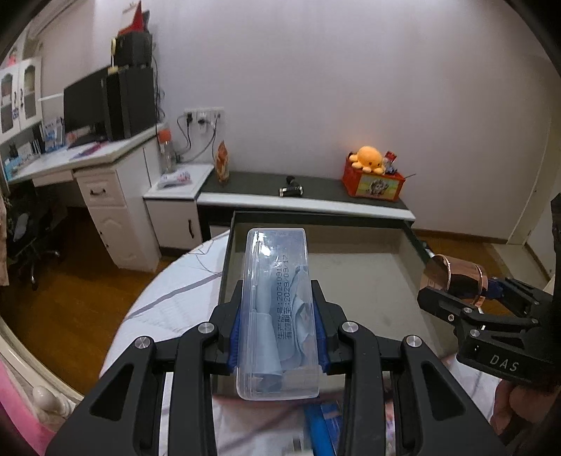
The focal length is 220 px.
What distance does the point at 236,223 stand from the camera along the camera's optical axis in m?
0.30

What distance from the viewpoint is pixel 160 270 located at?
1.15 m

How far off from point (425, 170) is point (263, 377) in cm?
168.0

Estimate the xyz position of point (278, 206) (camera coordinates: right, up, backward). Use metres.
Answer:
(0.016, 0.115, -1.008)

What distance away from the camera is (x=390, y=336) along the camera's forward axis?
21.7cm

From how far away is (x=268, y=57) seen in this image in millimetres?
874

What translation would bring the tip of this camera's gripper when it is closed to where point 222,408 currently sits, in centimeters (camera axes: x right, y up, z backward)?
(-5.0, -13.5, -2.0)

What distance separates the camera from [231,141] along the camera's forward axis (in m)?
1.18

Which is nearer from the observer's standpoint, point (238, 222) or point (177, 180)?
point (238, 222)

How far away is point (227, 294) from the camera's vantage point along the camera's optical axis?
220 millimetres

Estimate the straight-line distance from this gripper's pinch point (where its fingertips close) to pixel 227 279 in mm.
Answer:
116

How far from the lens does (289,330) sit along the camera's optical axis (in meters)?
0.08

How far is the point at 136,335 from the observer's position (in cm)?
19.4

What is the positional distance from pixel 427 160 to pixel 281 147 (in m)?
1.04

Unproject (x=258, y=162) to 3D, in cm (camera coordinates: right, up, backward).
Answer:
(-9.9, 41.3, -126.0)

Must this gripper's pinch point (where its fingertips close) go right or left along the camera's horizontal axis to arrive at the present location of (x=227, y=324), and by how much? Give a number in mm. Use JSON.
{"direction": "left", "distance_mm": 19}

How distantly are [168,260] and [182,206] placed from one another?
0.42m

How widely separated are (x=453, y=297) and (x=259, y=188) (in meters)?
1.08

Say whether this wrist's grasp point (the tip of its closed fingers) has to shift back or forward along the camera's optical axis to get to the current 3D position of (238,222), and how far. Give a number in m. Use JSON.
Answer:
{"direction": "forward", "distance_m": 0.174}

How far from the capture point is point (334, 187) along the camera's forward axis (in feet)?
4.00

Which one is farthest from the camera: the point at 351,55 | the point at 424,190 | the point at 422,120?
the point at 424,190

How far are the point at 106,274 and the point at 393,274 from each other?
4.841 feet

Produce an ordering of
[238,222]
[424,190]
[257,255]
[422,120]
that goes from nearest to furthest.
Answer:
[257,255] → [238,222] → [422,120] → [424,190]

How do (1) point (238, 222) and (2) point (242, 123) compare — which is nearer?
(1) point (238, 222)

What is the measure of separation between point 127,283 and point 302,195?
1130 mm

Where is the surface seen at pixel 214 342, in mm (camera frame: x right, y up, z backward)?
(-23, -42, -71)
